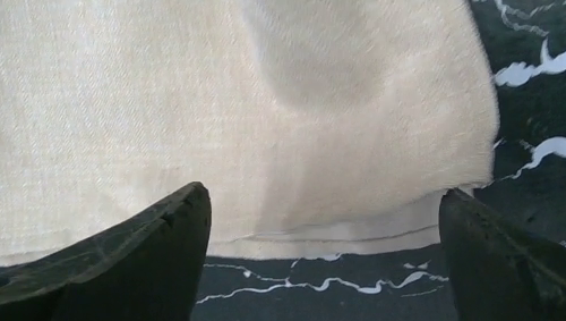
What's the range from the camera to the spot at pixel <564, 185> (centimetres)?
18.6

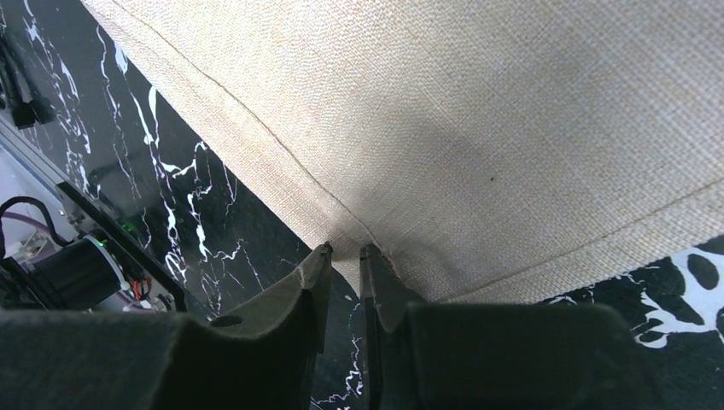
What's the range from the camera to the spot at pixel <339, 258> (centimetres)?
15.4

